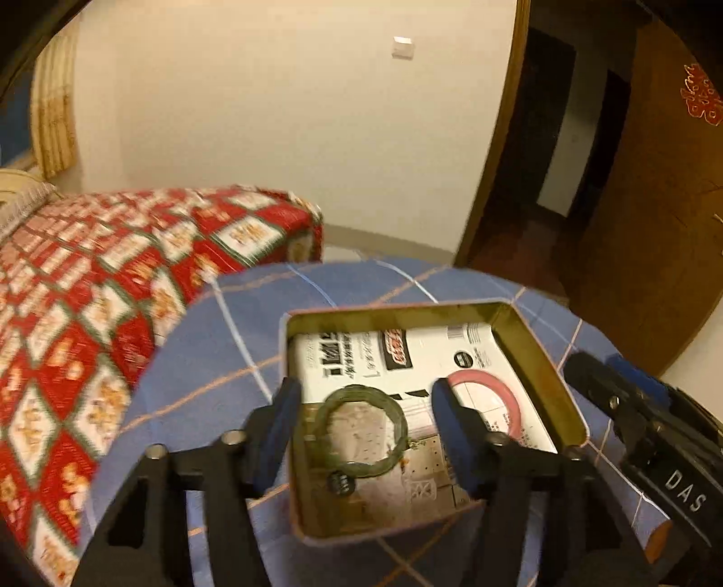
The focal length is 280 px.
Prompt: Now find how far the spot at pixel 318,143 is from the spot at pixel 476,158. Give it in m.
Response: 0.717 meters.

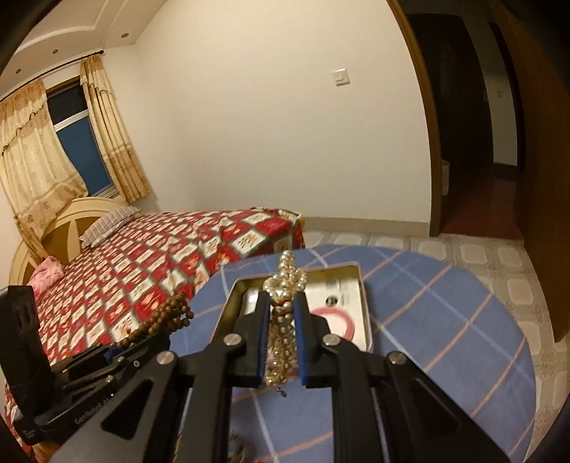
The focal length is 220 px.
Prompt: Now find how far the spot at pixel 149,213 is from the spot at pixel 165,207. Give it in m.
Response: 0.225 meters.

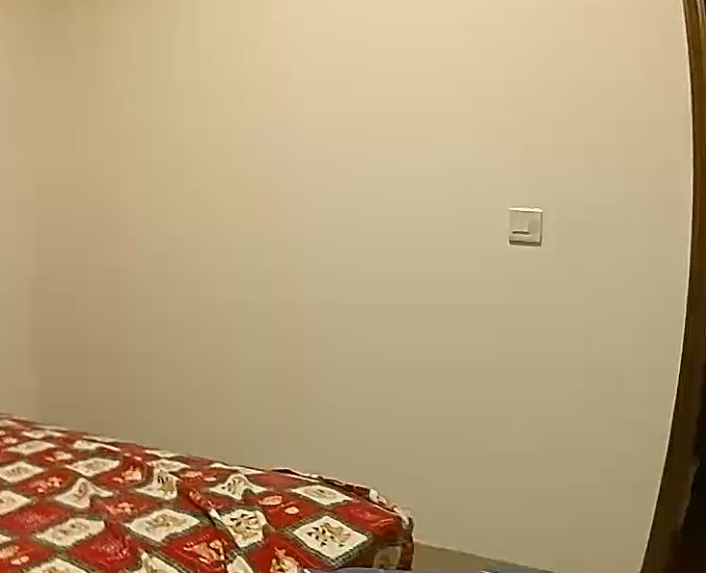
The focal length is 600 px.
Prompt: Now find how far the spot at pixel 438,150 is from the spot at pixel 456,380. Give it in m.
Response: 0.647 meters.

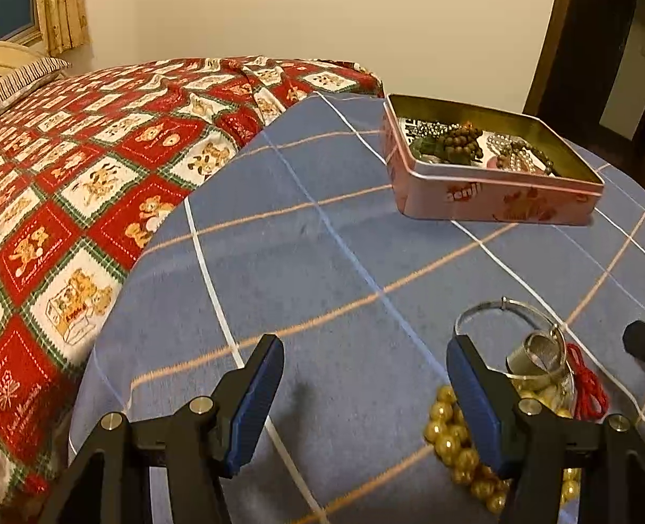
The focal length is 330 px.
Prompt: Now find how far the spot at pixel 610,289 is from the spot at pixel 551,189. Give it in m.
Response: 0.098 meters.

